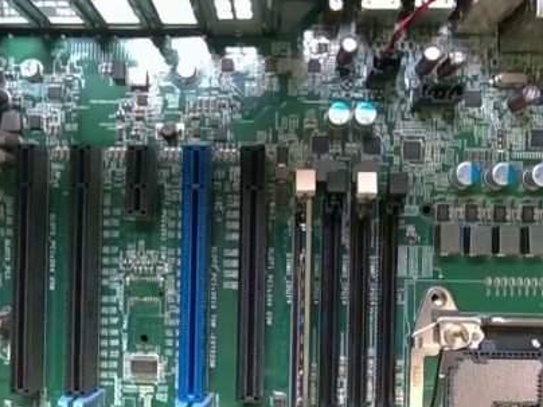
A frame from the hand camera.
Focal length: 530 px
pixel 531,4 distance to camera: 17.4cm
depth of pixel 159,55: 20.2cm
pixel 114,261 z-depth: 19.4cm
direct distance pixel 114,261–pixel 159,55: 7.8cm
